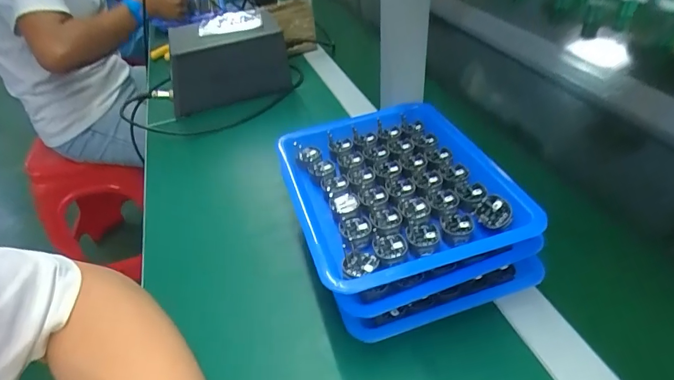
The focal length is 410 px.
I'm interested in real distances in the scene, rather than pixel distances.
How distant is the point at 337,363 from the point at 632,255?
97.0cm

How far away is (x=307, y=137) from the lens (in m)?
0.441

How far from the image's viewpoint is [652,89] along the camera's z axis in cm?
114.9

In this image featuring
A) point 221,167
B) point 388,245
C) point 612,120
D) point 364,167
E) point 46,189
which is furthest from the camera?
point 612,120

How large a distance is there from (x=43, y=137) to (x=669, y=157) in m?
1.757

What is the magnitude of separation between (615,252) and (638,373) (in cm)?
28.2

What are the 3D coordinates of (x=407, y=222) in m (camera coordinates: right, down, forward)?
(0.056, 0.026, 0.330)

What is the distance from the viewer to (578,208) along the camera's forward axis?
145.1 cm

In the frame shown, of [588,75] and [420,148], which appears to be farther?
[588,75]

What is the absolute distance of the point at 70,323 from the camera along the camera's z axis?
0.294 m

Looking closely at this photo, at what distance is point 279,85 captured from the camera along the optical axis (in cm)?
65.3

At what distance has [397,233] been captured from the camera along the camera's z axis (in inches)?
12.66

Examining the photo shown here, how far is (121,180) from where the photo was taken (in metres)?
1.045

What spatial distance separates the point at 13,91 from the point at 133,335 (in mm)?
955

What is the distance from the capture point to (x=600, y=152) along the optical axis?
133.0 cm

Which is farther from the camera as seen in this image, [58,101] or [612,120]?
[612,120]

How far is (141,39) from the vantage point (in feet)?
2.995

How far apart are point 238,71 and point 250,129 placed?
0.111 metres

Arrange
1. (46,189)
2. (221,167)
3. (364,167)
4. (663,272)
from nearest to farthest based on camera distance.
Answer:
(364,167) → (221,167) → (663,272) → (46,189)

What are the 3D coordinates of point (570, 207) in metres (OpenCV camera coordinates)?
(0.819, 0.062, 1.457)

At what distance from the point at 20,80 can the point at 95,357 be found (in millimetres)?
877

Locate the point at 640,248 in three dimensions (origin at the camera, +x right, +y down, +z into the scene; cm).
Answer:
(71.6, 13.7, 98.0)

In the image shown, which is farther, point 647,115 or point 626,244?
point 647,115
